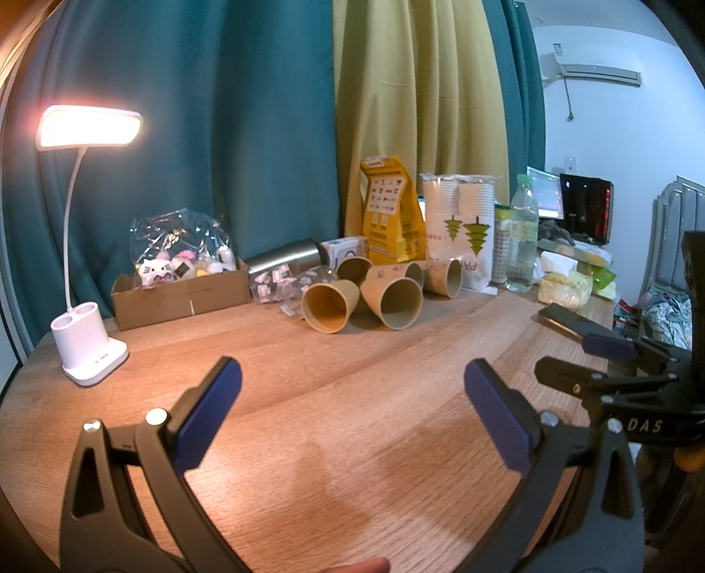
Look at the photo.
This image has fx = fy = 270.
Query: Work out which of the surface at (380, 403) and the surface at (129, 299) is closer to the camera.
Result: I'd say the surface at (380, 403).
Query: What's the camera depth reading for the surface at (447, 456)?
Result: Roughly 17.3cm.
Query: i need the depth for the surface at (308, 125)
Result: Its depth is about 49.4cm.
